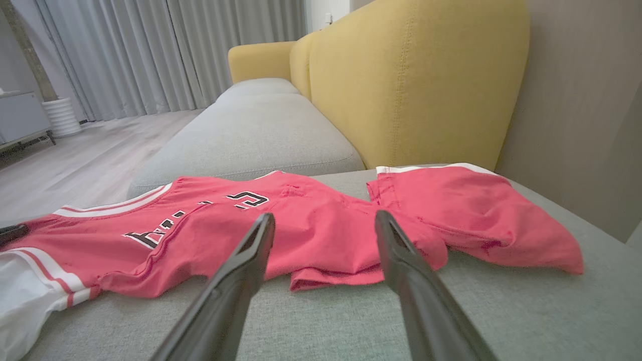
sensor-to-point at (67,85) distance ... 110.7 in.
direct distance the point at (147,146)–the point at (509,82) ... 91.5 in.
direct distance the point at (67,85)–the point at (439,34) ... 164.2 in.
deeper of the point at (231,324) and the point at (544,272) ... The point at (544,272).
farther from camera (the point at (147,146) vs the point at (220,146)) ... The point at (147,146).
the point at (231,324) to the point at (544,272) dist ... 10.2 in.
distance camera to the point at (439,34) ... 16.9 in.
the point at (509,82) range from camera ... 19.3 in.
